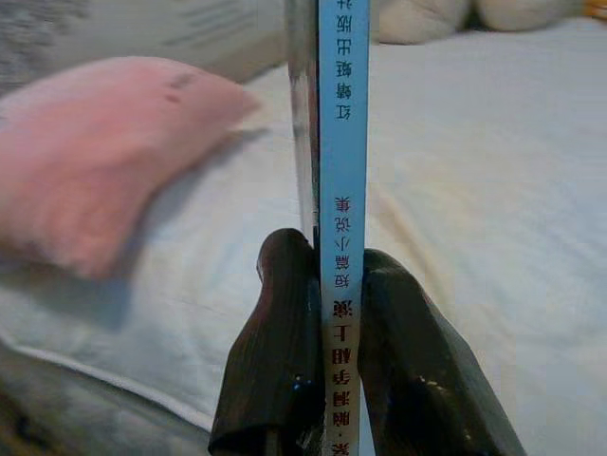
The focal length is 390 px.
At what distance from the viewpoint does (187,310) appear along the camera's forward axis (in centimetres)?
31.4

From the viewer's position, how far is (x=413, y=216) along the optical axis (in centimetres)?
37.8

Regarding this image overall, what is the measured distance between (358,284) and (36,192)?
13.43 inches

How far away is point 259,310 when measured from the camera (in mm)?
69

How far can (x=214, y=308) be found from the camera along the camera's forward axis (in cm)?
31.1

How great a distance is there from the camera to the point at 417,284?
0.074 m

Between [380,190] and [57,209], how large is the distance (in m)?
0.312

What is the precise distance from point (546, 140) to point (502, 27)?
2.097ft

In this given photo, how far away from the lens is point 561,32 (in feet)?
2.922

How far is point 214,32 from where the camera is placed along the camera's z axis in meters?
0.842

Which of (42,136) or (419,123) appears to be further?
(419,123)

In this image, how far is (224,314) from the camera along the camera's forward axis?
1.000 feet

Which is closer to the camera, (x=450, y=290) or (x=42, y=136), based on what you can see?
(x=450, y=290)

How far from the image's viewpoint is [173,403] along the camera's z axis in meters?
0.283

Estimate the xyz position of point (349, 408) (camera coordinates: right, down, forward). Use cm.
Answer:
(1.1, 4.3, 8.8)

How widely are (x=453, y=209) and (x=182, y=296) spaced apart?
27.0 cm

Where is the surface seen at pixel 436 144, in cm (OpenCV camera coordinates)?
(17.8, -10.4, 50.8)

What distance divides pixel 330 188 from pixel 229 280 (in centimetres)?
27.1

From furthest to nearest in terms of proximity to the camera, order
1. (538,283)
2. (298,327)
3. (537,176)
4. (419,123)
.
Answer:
(419,123), (537,176), (538,283), (298,327)

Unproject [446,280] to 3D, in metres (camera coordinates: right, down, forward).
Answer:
(0.114, 0.046, 0.302)

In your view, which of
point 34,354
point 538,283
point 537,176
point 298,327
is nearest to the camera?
point 298,327

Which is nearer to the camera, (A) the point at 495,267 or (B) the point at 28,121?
(A) the point at 495,267

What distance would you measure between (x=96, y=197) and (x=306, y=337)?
1.112 ft
